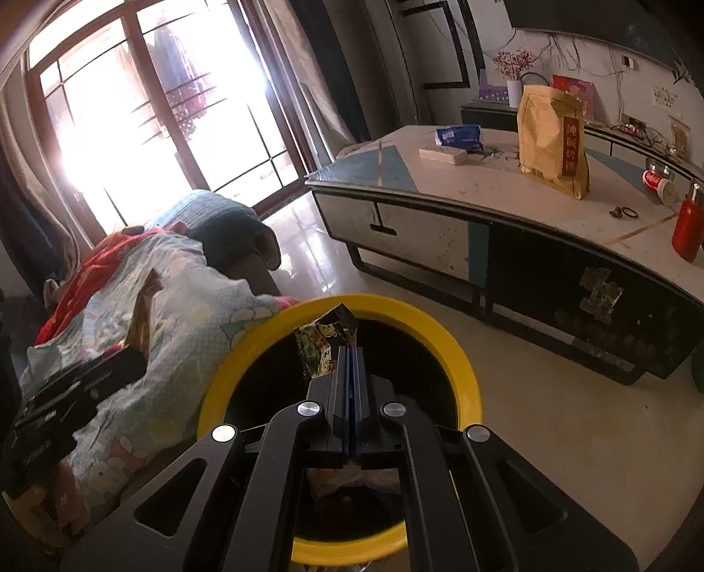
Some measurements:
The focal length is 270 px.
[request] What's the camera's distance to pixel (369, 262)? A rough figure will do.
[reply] 112 cm
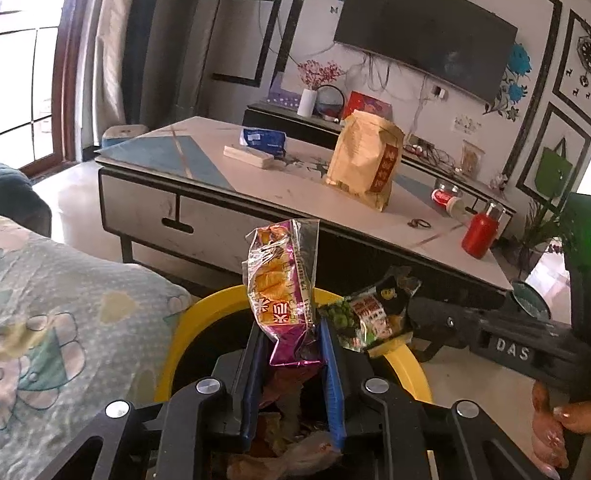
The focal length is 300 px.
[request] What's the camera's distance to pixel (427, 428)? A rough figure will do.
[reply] 6 cm
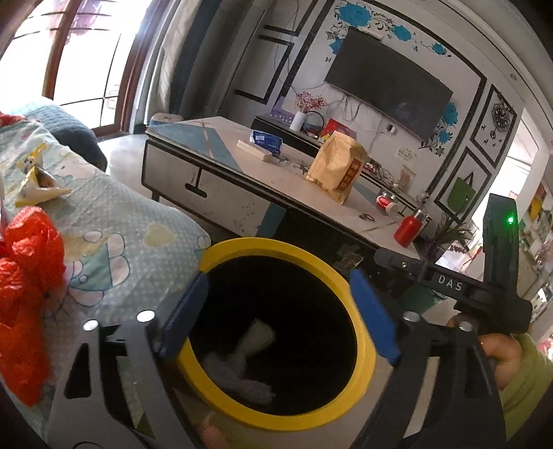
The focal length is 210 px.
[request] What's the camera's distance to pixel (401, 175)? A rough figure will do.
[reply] 197 cm
